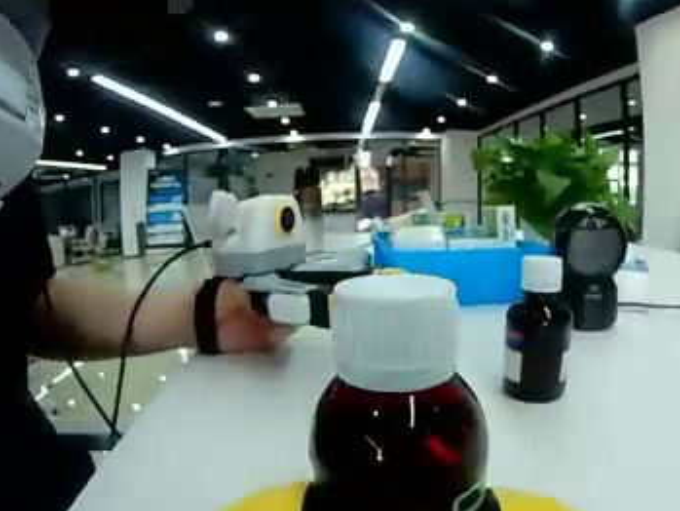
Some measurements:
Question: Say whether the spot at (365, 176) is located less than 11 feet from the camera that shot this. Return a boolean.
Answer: false

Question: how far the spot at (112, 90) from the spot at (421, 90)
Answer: about 13.6 feet

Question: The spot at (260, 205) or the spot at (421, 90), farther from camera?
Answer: the spot at (421, 90)

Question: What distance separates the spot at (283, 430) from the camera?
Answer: about 0.8 feet

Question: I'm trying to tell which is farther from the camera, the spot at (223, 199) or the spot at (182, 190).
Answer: the spot at (182, 190)

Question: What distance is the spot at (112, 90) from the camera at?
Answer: about 14.6 feet

